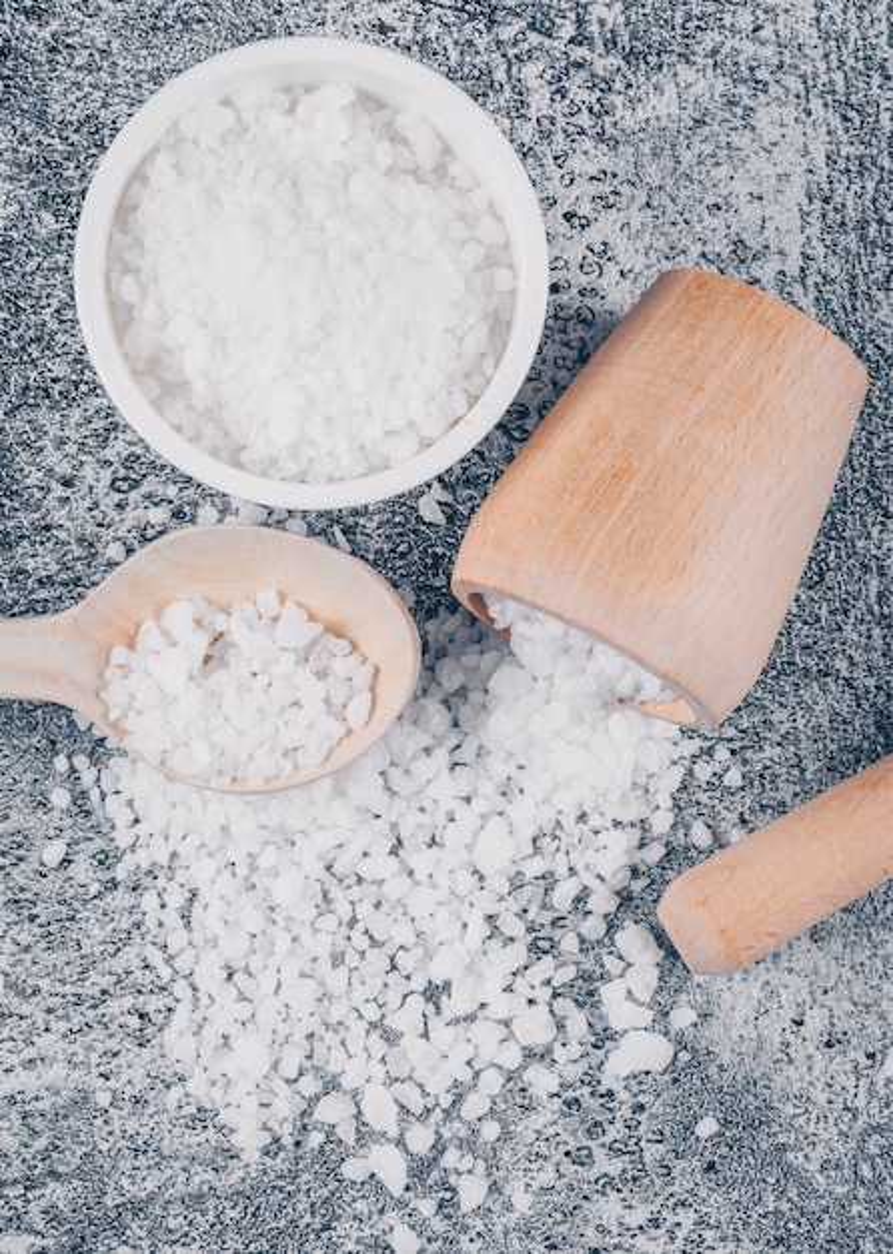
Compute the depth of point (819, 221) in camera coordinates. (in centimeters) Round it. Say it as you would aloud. Fifty centimetres.
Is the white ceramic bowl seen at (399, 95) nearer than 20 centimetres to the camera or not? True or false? False.
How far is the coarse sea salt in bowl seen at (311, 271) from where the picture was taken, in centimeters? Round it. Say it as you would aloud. Forty-two centimetres.
